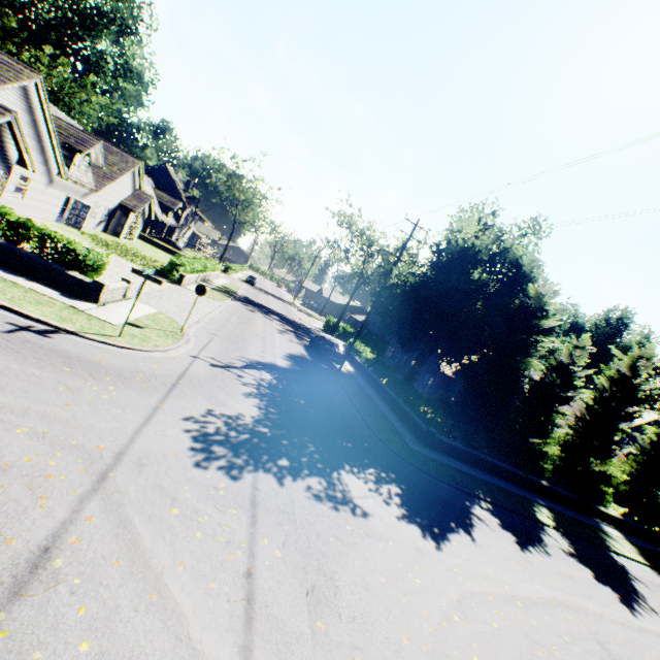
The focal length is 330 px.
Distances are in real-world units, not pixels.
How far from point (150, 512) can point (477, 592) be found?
24.0 ft

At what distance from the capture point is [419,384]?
3531cm

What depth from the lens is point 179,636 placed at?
12.8 ft

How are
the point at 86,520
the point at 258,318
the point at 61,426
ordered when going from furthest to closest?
the point at 258,318
the point at 61,426
the point at 86,520

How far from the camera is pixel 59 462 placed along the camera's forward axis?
5344 millimetres

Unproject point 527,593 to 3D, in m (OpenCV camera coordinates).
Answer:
(5.10, 6.80, 8.52)

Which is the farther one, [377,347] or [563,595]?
[377,347]

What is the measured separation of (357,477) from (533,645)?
502 centimetres

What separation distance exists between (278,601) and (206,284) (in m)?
31.5

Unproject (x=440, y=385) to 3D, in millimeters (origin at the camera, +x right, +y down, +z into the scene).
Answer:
(11033, 5491, 32844)

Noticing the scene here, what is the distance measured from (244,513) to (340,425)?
7.52m

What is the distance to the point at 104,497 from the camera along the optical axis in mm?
5148

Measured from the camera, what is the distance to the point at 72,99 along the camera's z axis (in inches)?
2092

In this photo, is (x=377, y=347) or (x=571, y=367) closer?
(x=571, y=367)

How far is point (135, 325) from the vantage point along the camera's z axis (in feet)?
41.2

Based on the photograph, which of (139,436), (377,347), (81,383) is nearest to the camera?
(139,436)

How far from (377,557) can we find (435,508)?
4357 millimetres

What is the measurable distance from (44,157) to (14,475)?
24.7m

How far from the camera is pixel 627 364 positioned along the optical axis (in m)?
20.2

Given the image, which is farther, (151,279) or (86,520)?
(151,279)

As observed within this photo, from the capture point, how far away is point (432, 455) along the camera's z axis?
51.3ft

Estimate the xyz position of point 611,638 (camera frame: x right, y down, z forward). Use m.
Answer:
(7.21, 7.92, 8.46)

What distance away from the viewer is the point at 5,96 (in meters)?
16.7
